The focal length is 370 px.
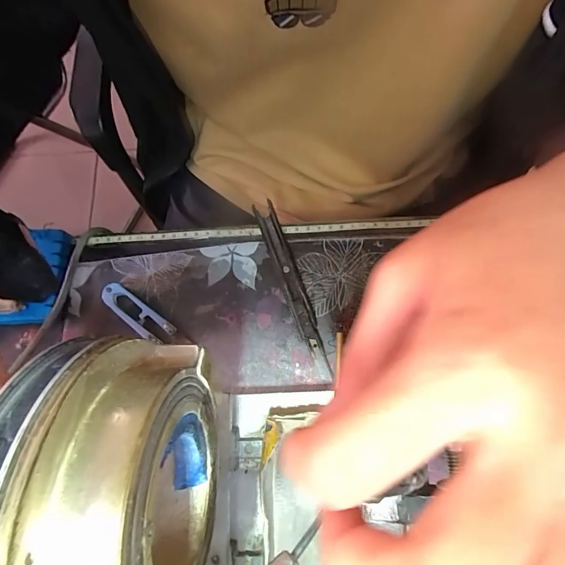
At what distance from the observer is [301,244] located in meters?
0.336

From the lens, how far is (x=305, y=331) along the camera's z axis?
0.295 metres

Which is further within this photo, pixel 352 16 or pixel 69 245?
pixel 69 245

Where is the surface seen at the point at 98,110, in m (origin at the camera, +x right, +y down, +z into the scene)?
(-0.203, -0.190, 0.447)

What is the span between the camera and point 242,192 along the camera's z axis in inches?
18.82

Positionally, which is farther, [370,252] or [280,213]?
[280,213]

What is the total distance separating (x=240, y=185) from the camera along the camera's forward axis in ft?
1.562

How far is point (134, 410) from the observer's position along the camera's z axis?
4.70 inches

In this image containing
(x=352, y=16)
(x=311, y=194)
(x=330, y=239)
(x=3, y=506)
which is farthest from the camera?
(x=311, y=194)

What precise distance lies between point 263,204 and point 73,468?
39.4 cm

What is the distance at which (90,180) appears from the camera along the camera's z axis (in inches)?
45.10

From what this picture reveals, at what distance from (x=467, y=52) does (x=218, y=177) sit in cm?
31.0

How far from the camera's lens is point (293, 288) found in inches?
12.18

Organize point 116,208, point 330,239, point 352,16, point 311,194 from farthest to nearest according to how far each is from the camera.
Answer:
point 116,208 → point 311,194 → point 330,239 → point 352,16

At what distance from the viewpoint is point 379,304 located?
0.384 feet

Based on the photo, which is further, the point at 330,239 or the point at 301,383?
the point at 330,239

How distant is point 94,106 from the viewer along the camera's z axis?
443mm

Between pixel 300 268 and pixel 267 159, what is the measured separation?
191 mm

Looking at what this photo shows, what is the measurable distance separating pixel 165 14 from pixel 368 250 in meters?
0.232

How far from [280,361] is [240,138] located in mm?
282

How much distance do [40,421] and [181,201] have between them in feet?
1.391

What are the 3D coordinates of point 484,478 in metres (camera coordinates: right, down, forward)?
(0.041, 0.040, 0.069)

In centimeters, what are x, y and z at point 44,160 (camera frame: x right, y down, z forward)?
(-60.7, -30.9, 103.2)
